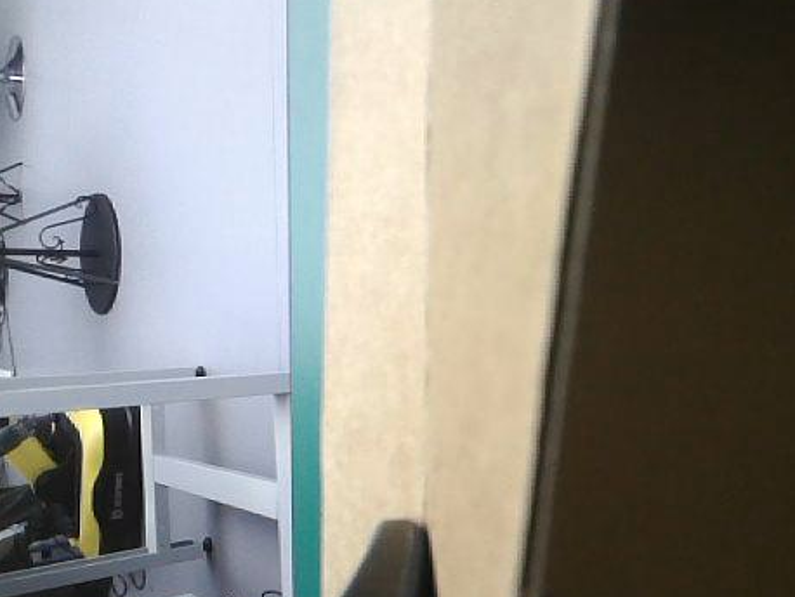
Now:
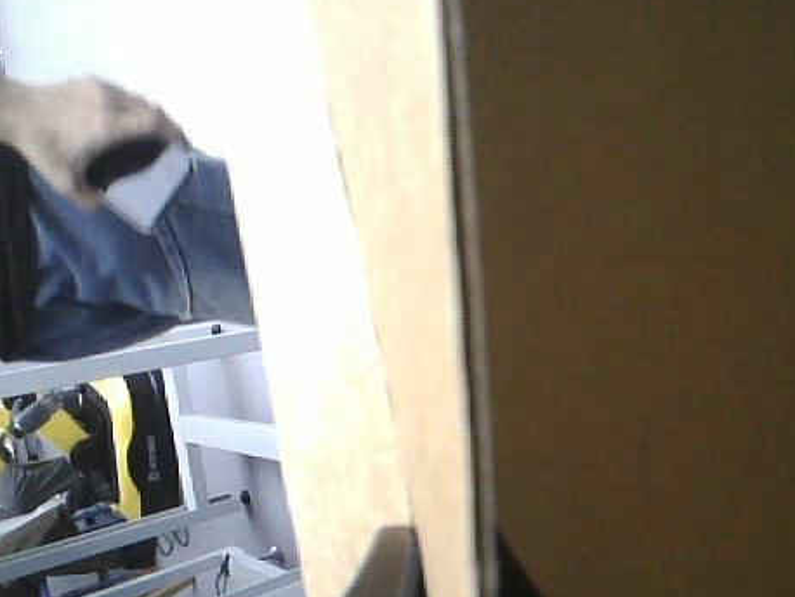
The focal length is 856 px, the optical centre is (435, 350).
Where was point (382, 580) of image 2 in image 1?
on the gripper
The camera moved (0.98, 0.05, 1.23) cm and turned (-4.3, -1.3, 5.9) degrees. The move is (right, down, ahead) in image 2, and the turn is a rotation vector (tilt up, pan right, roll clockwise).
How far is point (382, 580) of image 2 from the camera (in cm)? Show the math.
Match in image 1: it moves with the camera, so can't triangulate
Estimated depth: about 9.6 cm
